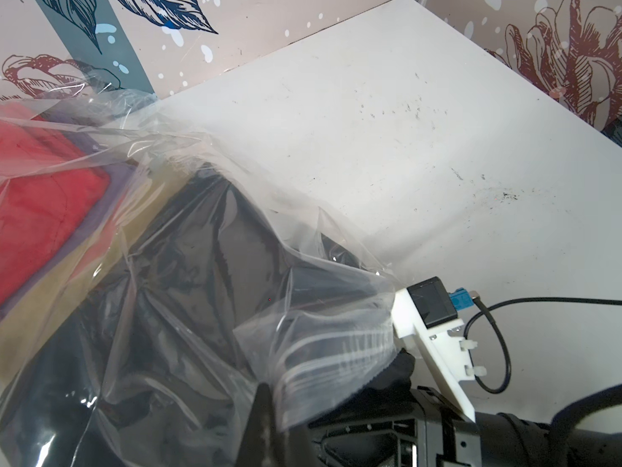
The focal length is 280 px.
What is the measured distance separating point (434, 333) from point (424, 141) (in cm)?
30.9

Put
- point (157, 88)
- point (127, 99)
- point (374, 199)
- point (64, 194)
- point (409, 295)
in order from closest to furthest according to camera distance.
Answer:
1. point (409, 295)
2. point (64, 194)
3. point (374, 199)
4. point (127, 99)
5. point (157, 88)

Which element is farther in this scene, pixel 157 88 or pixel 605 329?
pixel 157 88

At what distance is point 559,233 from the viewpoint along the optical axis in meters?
0.396

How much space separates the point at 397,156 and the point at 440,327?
272 millimetres

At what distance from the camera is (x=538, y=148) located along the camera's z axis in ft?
1.488

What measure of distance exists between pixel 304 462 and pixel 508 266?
386 mm

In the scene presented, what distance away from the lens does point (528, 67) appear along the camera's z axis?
1.830ft

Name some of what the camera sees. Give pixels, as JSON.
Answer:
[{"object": "clear vacuum bag", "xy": [176, 161]}]

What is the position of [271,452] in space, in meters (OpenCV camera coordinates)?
(-0.010, 0.049, 0.068)

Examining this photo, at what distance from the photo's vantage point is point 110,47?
0.400 metres

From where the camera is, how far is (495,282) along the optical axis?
0.362m

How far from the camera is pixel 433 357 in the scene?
215mm

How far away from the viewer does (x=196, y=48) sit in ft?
1.564

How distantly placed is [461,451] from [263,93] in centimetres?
48.5

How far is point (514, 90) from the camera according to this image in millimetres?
503

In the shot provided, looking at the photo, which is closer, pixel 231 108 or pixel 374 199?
pixel 374 199

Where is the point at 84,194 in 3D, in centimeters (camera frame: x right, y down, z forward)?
(-24.8, -4.0, 27.9)
